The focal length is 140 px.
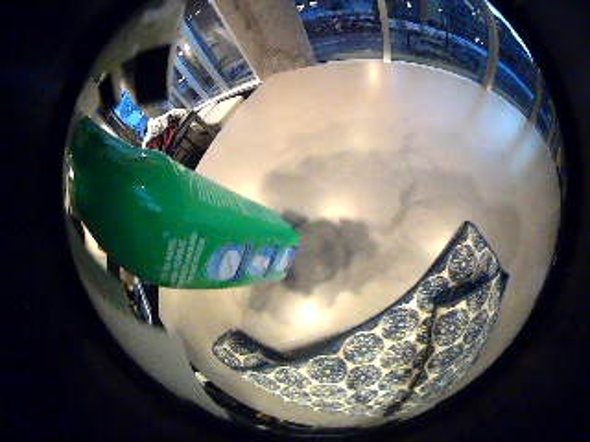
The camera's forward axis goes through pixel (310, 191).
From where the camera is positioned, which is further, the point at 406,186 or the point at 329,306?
the point at 406,186

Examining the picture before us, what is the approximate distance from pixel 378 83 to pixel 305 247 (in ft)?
1.148

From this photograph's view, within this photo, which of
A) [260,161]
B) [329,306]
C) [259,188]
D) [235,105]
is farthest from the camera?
[235,105]

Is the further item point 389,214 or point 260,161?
point 260,161

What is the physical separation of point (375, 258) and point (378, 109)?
23.0 centimetres

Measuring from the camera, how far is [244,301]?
128 mm

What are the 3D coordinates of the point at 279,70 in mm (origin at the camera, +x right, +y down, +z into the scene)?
(-297, -954, 941)

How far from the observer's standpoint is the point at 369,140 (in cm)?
18.7

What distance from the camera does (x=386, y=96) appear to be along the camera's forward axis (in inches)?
8.83

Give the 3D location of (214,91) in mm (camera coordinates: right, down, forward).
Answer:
(-2106, -1964, 2147)

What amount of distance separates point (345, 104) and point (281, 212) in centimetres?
22.5

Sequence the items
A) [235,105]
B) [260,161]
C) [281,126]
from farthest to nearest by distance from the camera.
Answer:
[235,105] > [281,126] > [260,161]

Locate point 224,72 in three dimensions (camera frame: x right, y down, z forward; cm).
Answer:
(-166.4, -204.9, 178.2)

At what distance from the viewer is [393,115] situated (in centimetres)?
19.8

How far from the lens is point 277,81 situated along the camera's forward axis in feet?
1.251

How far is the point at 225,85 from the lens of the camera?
1945mm

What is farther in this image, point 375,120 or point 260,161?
point 260,161

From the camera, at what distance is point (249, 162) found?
0.770ft

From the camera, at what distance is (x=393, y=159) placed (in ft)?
0.539

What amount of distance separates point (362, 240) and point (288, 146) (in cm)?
17.8

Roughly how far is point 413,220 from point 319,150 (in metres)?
0.153

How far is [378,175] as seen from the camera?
16.0cm

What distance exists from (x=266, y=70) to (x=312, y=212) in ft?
4.385
